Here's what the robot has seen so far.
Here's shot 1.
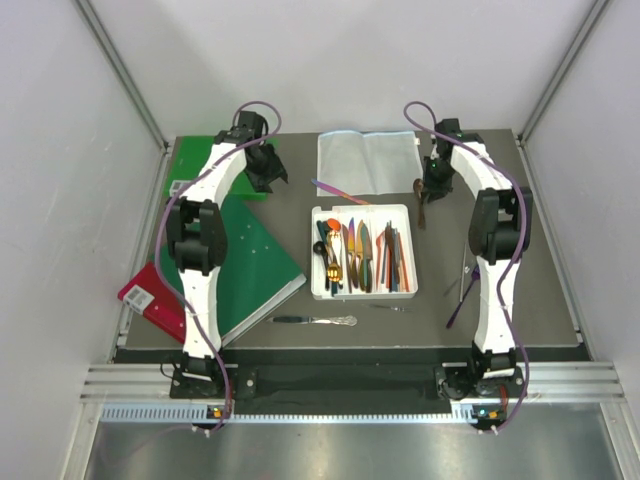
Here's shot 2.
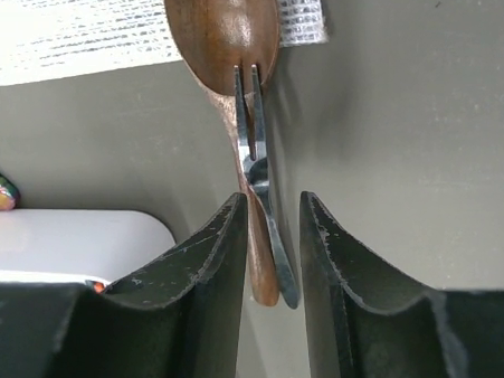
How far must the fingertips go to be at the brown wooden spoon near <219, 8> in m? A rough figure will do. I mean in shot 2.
0.06 m.
